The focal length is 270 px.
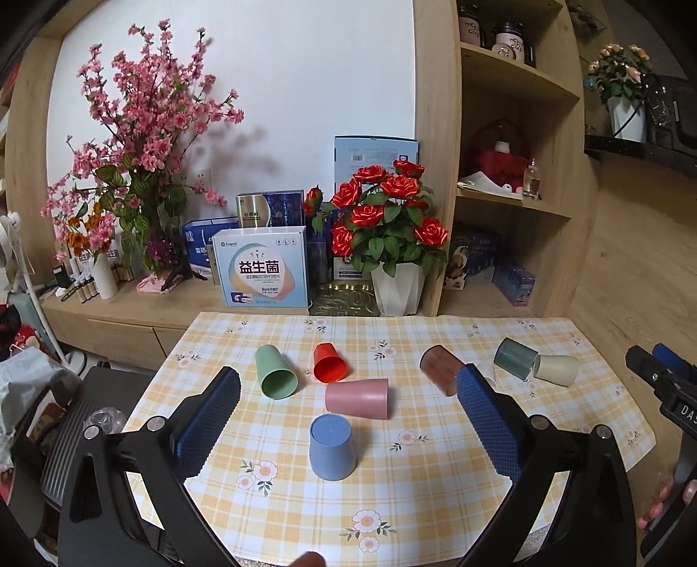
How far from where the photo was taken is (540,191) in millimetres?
690

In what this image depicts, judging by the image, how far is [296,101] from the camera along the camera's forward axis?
756 mm

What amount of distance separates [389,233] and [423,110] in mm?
478

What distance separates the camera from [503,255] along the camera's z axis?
91.8 centimetres

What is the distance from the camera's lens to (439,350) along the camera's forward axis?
50.5 cm

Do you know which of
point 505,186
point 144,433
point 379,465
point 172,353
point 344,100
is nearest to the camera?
point 144,433

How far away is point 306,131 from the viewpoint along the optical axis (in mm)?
810

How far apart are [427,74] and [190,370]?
1.010 m

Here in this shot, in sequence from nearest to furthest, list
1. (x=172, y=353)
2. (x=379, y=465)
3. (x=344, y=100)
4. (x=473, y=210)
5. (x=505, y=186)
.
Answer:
(x=379, y=465) → (x=172, y=353) → (x=505, y=186) → (x=344, y=100) → (x=473, y=210)

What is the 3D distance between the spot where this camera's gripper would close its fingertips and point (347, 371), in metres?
0.433

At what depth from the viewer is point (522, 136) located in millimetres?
702

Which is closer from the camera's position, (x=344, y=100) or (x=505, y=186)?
(x=505, y=186)

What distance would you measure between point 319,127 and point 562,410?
42.11 inches

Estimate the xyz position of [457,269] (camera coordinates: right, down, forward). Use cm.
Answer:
(38.3, -7.0, 87.0)

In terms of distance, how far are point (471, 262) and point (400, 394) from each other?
0.654 m

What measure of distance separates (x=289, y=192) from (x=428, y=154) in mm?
426

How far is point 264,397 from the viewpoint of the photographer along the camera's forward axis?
1.537 ft

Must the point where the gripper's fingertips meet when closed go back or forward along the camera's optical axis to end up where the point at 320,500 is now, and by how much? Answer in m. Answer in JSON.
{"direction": "forward", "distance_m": 0.166}

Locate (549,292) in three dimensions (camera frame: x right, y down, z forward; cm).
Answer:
(65.5, 1.0, 68.4)

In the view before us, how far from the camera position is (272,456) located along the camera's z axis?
359mm

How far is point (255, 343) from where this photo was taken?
0.611 m

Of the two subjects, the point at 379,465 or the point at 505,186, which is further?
the point at 505,186

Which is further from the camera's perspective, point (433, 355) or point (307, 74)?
point (307, 74)

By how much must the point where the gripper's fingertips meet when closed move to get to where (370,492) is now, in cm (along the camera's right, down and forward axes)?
(3.5, 26.1, 17.8)

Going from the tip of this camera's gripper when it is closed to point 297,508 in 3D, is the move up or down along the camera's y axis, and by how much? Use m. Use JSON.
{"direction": "down", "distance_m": 0.275}

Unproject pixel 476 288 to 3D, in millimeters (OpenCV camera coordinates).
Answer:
(483, -3, 920)

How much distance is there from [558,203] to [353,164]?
0.678m
